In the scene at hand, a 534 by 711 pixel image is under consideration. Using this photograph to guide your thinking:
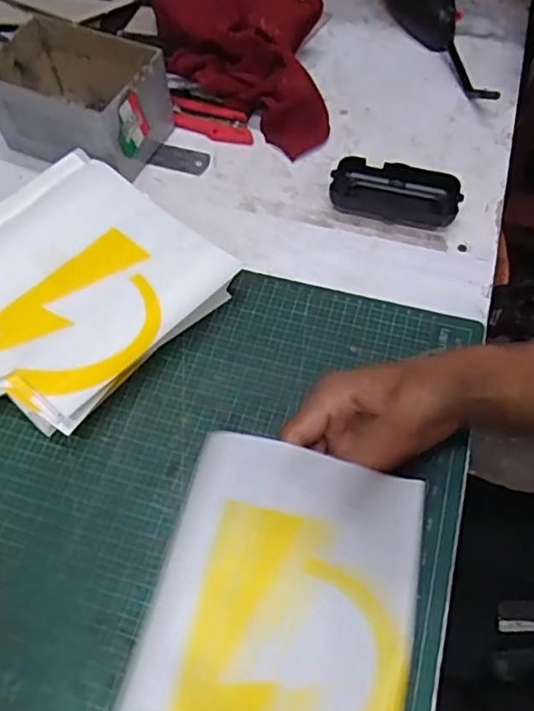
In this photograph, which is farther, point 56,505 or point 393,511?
point 56,505

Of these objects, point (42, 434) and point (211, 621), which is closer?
point (211, 621)

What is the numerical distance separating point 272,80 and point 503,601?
19.87 inches

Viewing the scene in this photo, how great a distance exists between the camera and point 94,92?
638 mm

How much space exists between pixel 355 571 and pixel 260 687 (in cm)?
7.7

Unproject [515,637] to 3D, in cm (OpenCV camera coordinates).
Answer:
(19.3, 21.8, 45.8)

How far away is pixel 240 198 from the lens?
1.854 feet

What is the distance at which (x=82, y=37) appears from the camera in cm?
56.9

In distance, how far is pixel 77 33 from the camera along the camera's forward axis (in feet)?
1.864

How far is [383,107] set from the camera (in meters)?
0.624

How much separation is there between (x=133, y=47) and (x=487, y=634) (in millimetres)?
594

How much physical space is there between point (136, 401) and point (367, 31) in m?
0.552

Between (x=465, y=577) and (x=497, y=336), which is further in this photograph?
(x=497, y=336)

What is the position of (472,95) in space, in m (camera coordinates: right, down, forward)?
(0.217, -0.275, 0.627)

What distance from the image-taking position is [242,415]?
441mm

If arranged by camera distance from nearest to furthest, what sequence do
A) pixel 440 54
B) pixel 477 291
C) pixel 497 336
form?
pixel 477 291 → pixel 440 54 → pixel 497 336

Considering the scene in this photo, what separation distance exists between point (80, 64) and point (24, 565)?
48.4cm

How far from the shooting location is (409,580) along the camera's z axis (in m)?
0.329

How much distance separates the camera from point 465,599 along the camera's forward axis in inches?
18.62

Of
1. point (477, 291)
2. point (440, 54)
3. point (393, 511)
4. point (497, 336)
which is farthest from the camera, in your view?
point (497, 336)

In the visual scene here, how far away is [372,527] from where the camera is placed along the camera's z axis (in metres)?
0.336

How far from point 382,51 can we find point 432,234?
0.935 feet

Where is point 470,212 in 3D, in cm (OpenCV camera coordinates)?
(18.9, -13.2, 55.0)
